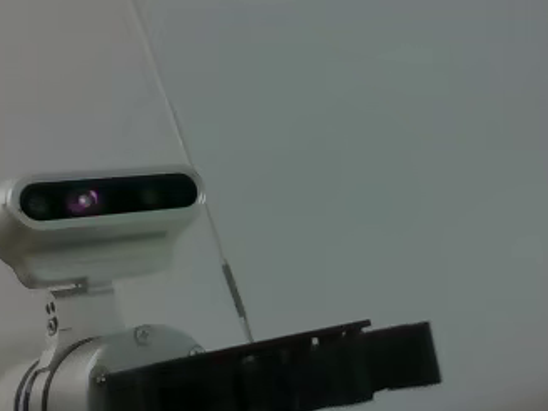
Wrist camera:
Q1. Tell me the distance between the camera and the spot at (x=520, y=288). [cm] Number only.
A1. 87.2

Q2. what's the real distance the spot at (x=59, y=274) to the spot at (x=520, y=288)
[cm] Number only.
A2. 52.5

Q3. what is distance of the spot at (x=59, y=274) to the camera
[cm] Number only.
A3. 45.0

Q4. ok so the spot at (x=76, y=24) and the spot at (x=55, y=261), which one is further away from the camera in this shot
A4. spot at (x=76, y=24)

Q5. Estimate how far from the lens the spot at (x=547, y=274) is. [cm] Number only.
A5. 87.6

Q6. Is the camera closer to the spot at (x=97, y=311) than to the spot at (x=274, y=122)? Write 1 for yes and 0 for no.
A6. 1

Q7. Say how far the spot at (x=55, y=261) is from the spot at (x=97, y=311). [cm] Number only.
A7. 3.1

